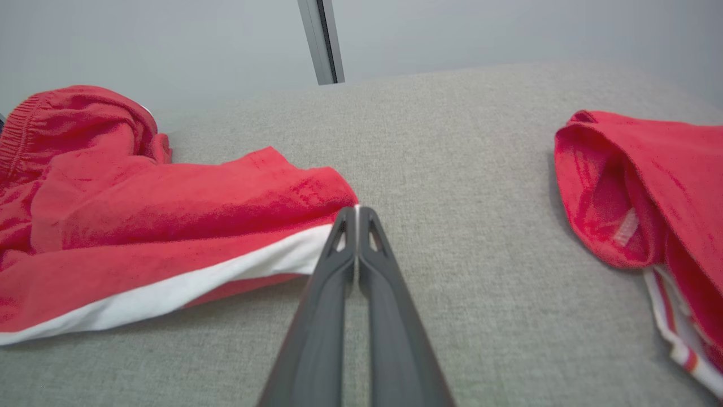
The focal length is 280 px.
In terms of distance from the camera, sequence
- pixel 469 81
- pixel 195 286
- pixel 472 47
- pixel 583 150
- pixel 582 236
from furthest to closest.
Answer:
pixel 472 47 → pixel 469 81 → pixel 583 150 → pixel 582 236 → pixel 195 286

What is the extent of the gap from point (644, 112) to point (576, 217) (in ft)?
0.561

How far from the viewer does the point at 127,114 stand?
0.233m

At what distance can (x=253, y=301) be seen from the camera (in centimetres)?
14.3

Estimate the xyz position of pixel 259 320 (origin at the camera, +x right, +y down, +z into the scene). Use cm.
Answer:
(-4.9, 5.9, 13.6)

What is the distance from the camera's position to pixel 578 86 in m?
0.266

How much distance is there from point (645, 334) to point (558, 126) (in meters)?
0.160

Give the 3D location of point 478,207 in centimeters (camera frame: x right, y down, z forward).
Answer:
(7.1, 0.4, 16.7)

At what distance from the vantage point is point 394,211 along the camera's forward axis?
0.172 metres

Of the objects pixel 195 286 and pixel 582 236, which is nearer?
pixel 195 286

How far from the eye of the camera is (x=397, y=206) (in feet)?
0.573

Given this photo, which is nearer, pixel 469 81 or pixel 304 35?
pixel 469 81

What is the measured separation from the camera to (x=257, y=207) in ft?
0.433

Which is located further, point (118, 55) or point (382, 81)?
point (118, 55)

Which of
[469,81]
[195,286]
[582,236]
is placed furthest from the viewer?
[469,81]

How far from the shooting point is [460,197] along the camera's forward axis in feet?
0.572

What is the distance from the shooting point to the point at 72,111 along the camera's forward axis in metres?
0.207

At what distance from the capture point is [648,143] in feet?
0.463

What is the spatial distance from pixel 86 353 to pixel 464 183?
234 mm

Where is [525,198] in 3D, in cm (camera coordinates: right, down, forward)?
(10.1, -0.1, 16.8)

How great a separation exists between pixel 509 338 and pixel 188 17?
0.749m

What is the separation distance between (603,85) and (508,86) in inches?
3.56

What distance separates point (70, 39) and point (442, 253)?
91.4 cm
